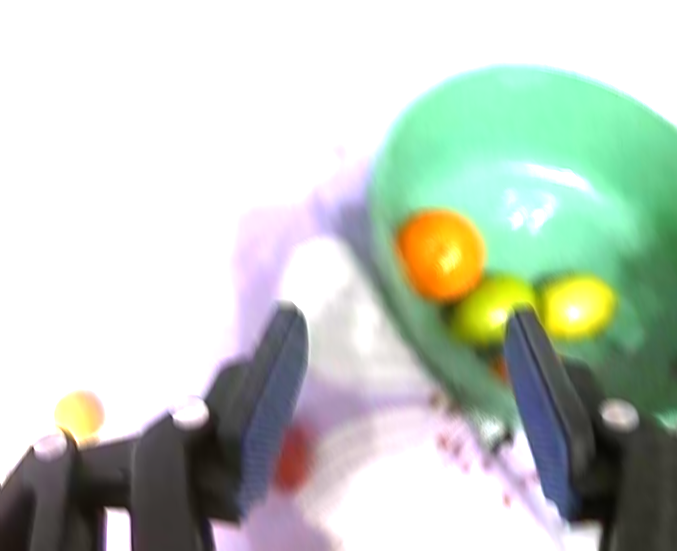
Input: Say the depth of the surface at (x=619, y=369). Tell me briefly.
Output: Around 23.3 cm.
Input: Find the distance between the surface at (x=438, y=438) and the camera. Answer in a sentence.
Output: I'd estimate 19.7 cm.
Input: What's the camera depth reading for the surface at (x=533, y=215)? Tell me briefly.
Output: 28.0 cm.
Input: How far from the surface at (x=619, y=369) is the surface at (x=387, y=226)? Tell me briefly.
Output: About 15.5 cm.
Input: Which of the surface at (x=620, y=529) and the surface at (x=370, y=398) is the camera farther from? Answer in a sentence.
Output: The surface at (x=370, y=398) sits farther back.
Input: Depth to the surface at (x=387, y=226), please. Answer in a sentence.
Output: The camera is 18.8 cm from the surface at (x=387, y=226).
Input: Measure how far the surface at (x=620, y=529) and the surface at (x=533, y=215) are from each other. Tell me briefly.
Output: Straight line: 25.2 cm.
